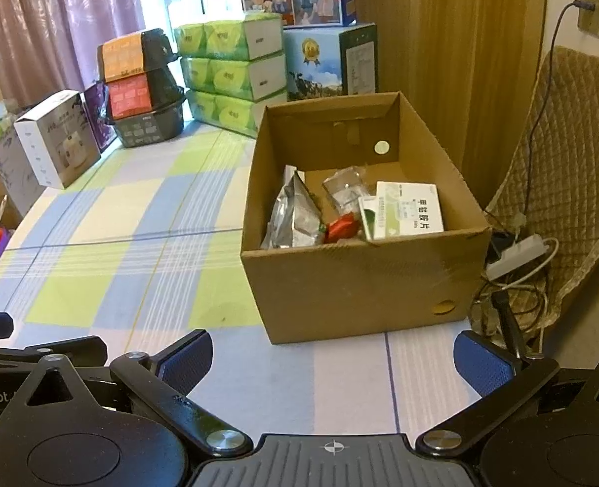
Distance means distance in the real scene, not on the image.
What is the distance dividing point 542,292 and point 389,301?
0.619 m

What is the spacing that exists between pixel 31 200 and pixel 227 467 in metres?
1.624

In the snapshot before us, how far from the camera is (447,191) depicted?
38.2 cm

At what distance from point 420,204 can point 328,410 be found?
23.6 cm

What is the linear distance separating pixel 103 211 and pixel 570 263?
0.949 meters

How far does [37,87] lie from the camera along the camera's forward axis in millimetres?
1512

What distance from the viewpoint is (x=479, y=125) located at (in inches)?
35.02

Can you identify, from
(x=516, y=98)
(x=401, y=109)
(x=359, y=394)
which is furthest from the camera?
(x=516, y=98)

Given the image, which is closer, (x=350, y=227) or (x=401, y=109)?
(x=350, y=227)

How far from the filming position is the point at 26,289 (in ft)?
1.628

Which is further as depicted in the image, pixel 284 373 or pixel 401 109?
pixel 401 109

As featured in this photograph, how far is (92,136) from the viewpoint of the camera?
2.480 ft

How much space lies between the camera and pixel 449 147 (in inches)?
36.99

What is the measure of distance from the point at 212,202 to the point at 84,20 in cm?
150.2

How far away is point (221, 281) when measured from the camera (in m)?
0.463

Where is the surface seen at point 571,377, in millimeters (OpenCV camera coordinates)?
(64, 32, 66)

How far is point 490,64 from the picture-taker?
0.773m

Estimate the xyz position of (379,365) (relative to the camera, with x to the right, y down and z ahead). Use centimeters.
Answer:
(7.8, 12.0, 34.4)

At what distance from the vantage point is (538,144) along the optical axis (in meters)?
0.736

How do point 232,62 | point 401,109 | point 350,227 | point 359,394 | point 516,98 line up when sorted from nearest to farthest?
1. point 359,394
2. point 350,227
3. point 401,109
4. point 232,62
5. point 516,98

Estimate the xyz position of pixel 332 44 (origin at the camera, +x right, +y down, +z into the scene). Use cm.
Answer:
(5.4, -36.9, 61.5)

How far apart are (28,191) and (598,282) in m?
1.911

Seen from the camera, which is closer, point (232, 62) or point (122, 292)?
point (122, 292)
